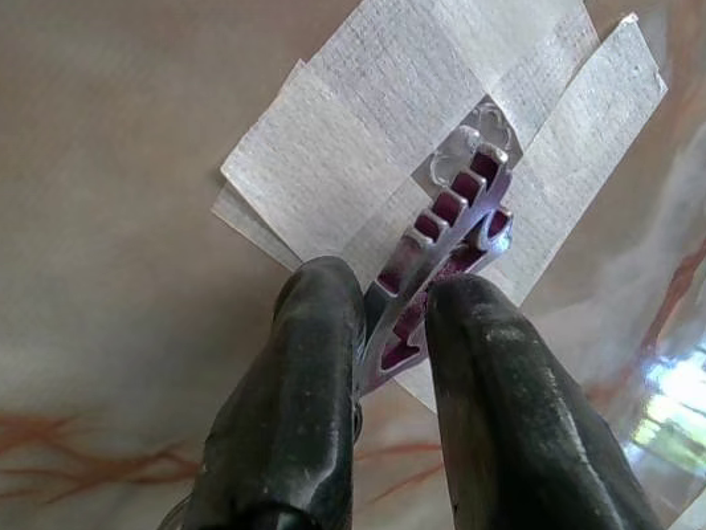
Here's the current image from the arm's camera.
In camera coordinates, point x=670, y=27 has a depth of 13.9 cm.
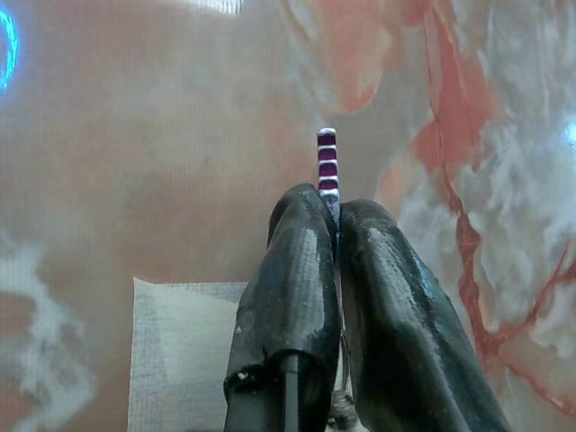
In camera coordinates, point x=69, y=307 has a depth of 10.1 cm.
